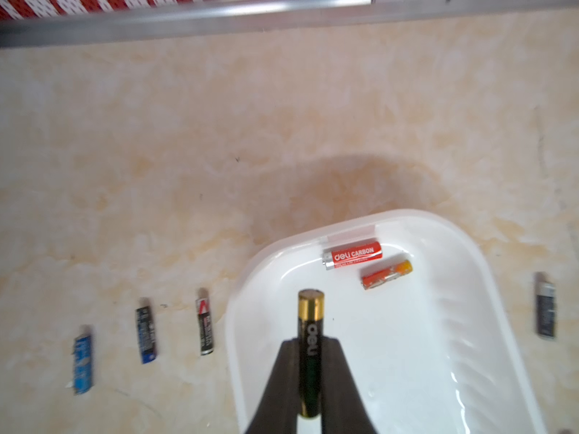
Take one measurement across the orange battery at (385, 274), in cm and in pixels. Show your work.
Real size ≈ 4.4 cm
Opposite edges: (362, 284), (411, 265)
Size in pixels = sqrt((411 - 362)^2 + (284 - 265)^2) = 53 px
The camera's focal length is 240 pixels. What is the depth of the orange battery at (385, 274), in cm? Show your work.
Depth = focal length * real size / size in pixels = 240 * 4.4 / 53 = 19.9 cm
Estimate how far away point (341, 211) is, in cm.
22.6
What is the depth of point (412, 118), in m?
0.240
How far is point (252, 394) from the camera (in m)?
0.205
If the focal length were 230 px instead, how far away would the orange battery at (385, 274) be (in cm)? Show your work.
Depth = focal length * real size / size in pixels = 230 * 4.4 / 53 = 19.1 cm
